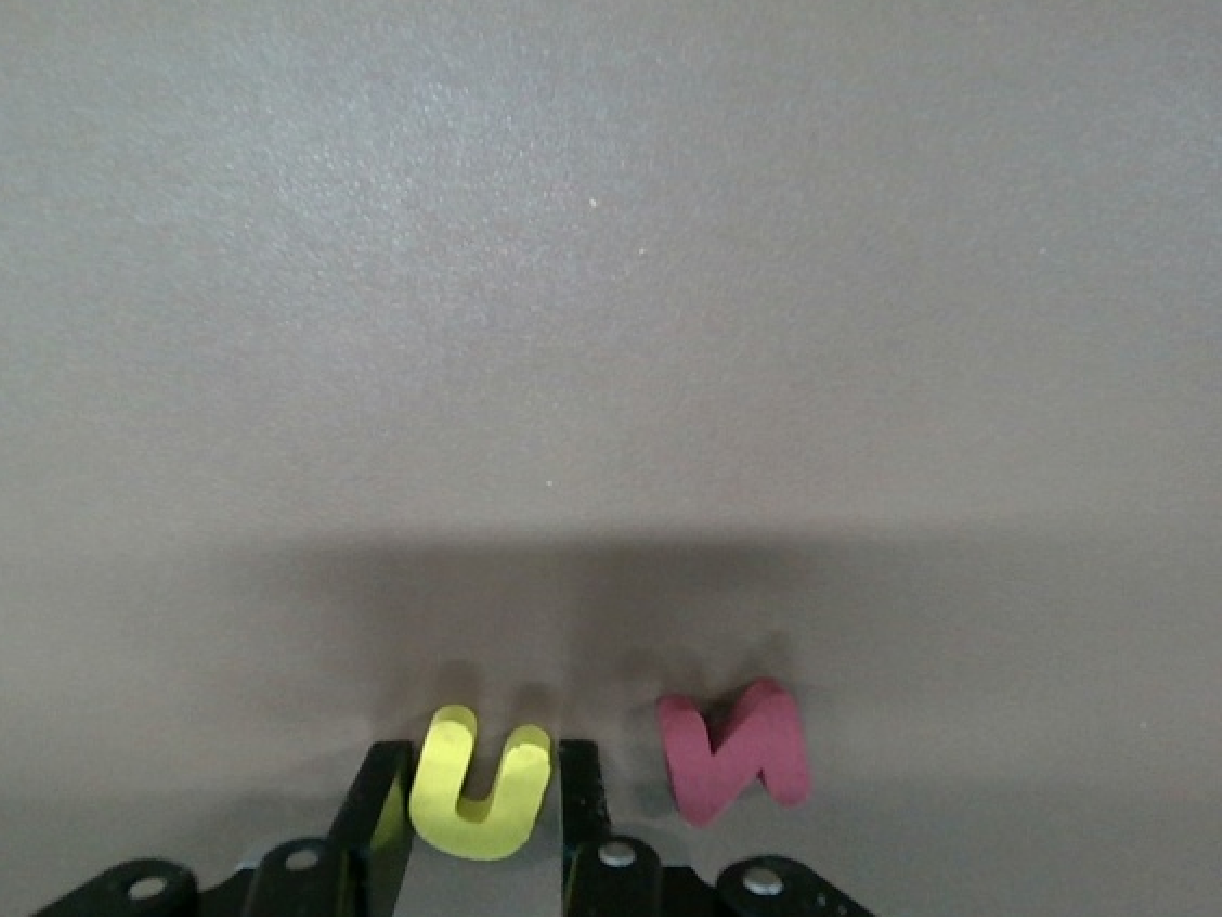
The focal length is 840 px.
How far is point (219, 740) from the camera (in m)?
0.16
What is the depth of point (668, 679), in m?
0.16
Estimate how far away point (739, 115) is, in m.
0.15
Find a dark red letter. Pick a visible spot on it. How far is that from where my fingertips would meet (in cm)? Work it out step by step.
Where the fingertips would meet: at (482, 788), depth ≈ 16.4 cm
Dark red letter: at (735, 755), depth ≈ 15.1 cm
Ahead = object depth - fingertip depth = 15.1 - 16.4 = -1.3 cm
Right of the fingertips ≈ 4.6 cm
Down from the fingertips ≈ -1.1 cm
Distance = √(ahead² + right² + down²) = √((-1.3)² + 4.6² + (-1.1)²) = 4.9 cm
